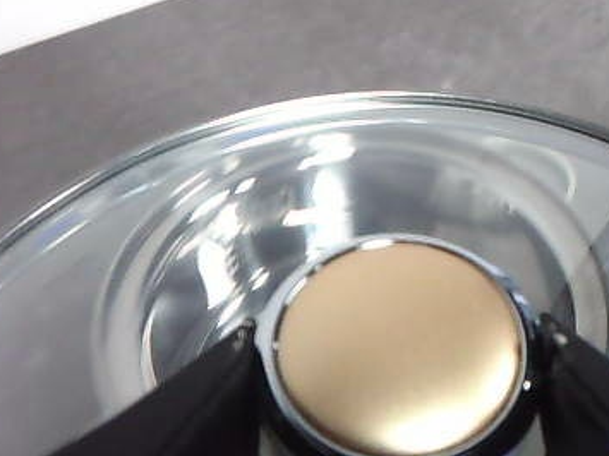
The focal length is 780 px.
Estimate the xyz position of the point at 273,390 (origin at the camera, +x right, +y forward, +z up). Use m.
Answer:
(-0.004, 0.110, -0.022)

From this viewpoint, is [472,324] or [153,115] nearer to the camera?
[472,324]

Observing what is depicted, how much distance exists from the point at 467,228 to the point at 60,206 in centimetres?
9.7

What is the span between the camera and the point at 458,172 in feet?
0.637

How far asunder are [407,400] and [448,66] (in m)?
0.629

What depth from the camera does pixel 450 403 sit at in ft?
0.345

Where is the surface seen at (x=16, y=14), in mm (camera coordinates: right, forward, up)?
(-268, 762, 201)

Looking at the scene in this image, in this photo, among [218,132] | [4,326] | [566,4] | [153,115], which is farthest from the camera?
[566,4]

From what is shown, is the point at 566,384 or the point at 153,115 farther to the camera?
the point at 153,115

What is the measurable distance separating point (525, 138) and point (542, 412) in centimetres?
10.0

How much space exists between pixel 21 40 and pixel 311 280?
2.416 ft

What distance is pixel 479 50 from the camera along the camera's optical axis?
71.2cm

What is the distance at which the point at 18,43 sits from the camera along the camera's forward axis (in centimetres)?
78.0

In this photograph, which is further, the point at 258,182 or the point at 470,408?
the point at 258,182

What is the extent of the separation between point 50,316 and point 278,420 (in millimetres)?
89

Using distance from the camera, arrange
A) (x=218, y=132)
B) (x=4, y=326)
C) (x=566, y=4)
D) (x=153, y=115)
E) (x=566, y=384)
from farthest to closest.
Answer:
(x=566, y=4) → (x=153, y=115) → (x=218, y=132) → (x=4, y=326) → (x=566, y=384)

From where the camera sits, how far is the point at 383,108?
203 mm

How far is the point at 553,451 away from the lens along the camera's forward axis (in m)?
0.112

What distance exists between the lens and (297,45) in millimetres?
743

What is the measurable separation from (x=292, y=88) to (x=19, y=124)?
0.235m

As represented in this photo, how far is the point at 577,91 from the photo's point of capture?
25.88 inches

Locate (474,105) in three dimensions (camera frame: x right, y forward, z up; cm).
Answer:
(4.5, 20.3, 3.3)

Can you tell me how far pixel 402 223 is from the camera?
193 millimetres
